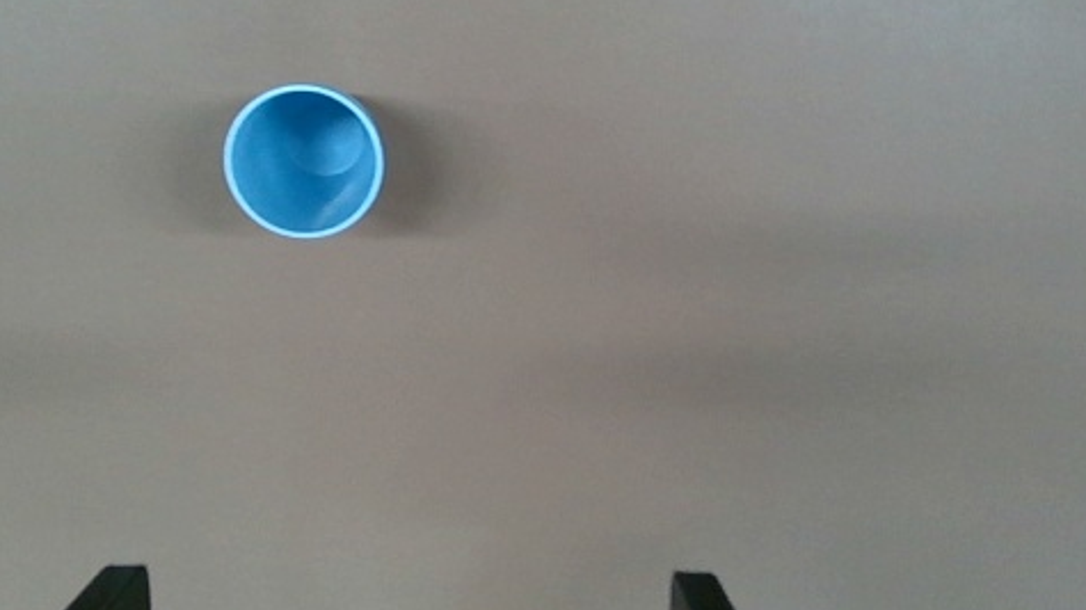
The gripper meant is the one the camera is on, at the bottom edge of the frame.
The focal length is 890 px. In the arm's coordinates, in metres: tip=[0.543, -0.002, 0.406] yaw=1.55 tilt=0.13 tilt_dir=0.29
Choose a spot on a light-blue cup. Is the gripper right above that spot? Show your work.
Light-blue cup: at (300, 151)
Going straight down, the gripper lands at: (426, 206)
Error right in the image ~ -0.077 m
Error up in the image ~ 0.037 m
Image right, in the arm's axes = (cos(yaw), sin(yaw)) = (cos(1.55), sin(1.55)) = (0.021, 1.000)
Image up, in the arm's axes = (-sin(yaw), cos(yaw)) = (-1.000, 0.021)
Move = error right * image right + error up * image up = -0.077 * (0.021, 1.000) + 0.037 * (-1.000, 0.021) = (-0.039, -0.076) m
Target = tip + move = (0.543, -0.002) + (-0.039, -0.076) = (0.504, -0.078) m
Length of the move = sqrt((-0.039)**2 + (-0.076)**2) = 0.085 m
Lined up (within 0.02 m)? 0.085 >= 0.02, so no
